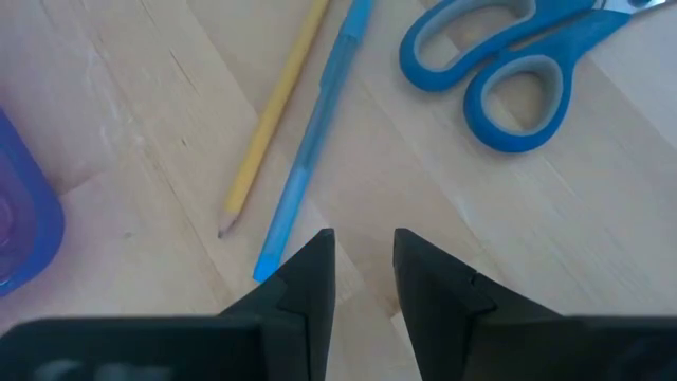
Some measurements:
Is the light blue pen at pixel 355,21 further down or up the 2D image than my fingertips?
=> up
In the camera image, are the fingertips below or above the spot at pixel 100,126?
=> below
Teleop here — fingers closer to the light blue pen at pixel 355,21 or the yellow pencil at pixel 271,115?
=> yellow pencil
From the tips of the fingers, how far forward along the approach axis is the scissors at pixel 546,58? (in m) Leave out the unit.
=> 0.052
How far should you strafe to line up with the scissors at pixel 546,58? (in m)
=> right by 0.073
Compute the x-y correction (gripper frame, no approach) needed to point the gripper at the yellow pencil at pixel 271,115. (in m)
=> left by 0.038 and up by 0.035
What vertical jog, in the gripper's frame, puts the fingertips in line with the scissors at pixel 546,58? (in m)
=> up by 0.057
